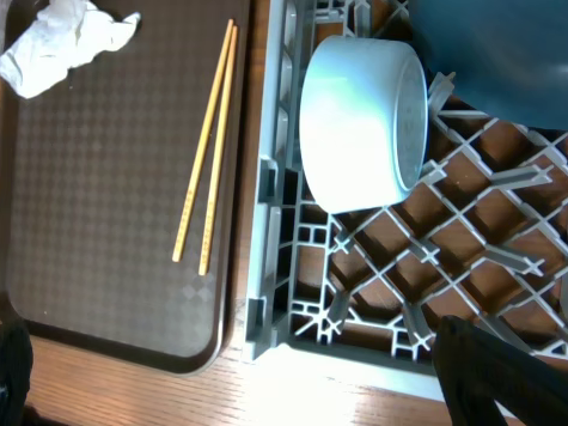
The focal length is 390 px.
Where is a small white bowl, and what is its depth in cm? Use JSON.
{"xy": [364, 92], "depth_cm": 20.7}
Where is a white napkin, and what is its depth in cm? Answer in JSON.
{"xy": [74, 31], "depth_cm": 40.8}
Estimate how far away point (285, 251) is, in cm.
33.0
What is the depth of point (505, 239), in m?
0.294
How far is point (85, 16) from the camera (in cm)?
40.4
